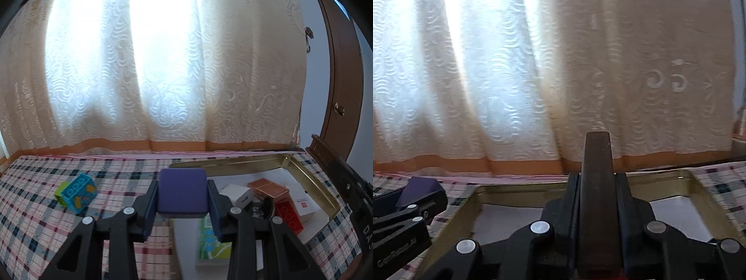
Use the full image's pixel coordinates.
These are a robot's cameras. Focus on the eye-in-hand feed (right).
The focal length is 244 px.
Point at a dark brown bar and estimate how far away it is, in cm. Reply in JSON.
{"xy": [596, 201], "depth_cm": 9.4}
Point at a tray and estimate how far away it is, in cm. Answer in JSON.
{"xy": [707, 197], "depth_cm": 24.1}
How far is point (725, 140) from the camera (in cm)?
40.0
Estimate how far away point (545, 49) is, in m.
0.371
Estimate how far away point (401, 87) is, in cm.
40.2
